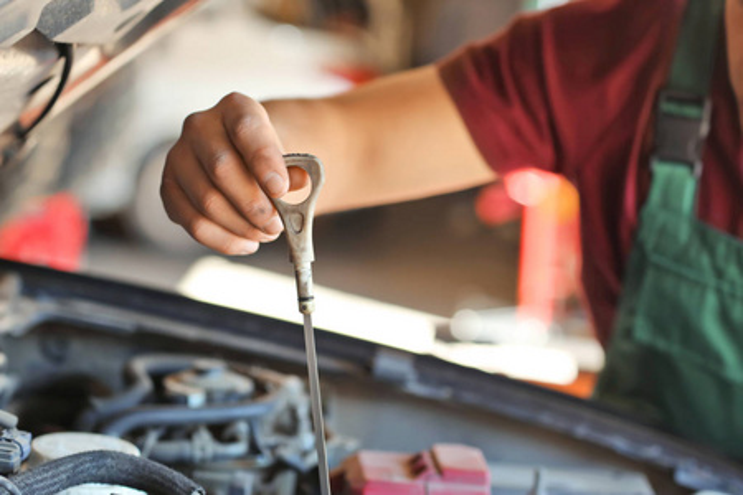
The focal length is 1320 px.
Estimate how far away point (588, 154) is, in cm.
123.7
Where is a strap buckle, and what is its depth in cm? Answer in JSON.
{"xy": [682, 127], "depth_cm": 114.6}
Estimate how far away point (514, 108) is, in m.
1.214
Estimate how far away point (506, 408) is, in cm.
108.4
